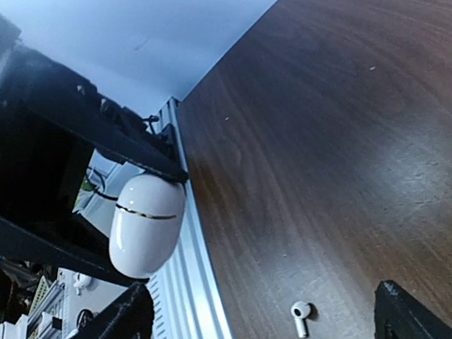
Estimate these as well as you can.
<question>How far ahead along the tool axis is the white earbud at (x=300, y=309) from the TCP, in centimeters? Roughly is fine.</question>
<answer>10</answer>
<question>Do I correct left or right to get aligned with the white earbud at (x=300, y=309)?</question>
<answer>right</answer>
